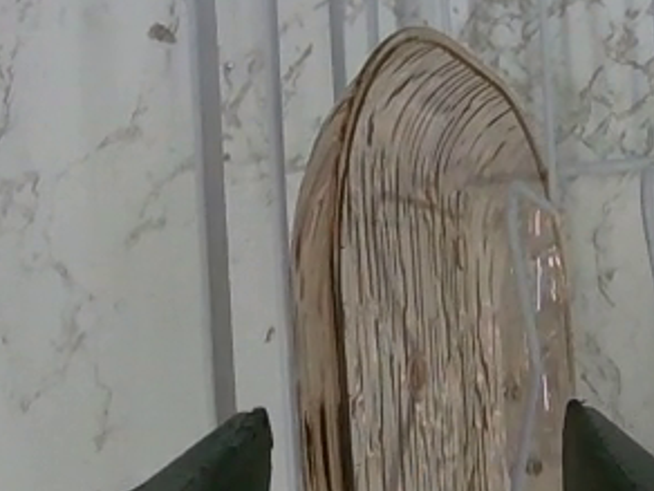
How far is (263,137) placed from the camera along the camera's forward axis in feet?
0.984

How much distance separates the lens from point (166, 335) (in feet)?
0.994

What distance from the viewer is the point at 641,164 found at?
264 millimetres

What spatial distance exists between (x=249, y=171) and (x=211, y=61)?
0.040m

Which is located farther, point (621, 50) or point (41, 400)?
point (41, 400)

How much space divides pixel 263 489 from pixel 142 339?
168mm

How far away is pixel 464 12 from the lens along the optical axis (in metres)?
0.285

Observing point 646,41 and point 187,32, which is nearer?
point 646,41

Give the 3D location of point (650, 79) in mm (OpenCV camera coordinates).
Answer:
(100, -51, 266)

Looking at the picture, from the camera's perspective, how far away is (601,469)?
10.8cm

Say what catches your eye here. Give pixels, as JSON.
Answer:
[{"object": "brownish-pink plate", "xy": [435, 458]}]

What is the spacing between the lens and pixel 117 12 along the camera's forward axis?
12.60 inches

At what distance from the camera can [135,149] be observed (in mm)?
313

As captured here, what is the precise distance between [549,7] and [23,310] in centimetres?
20.6

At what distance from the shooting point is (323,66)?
296 mm

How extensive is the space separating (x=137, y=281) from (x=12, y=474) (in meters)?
0.082

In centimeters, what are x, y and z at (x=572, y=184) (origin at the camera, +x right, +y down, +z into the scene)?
(7.6, -1.9, 26.9)
